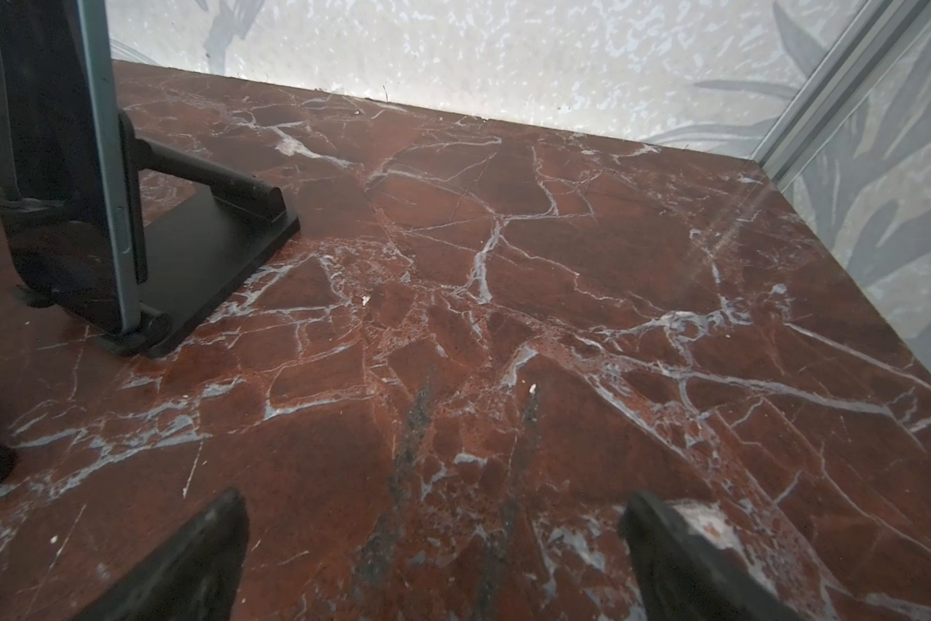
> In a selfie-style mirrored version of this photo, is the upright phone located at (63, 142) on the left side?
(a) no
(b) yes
a
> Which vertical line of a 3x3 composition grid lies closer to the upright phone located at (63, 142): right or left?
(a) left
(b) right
a
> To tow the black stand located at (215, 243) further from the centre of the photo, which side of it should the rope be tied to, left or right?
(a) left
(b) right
a
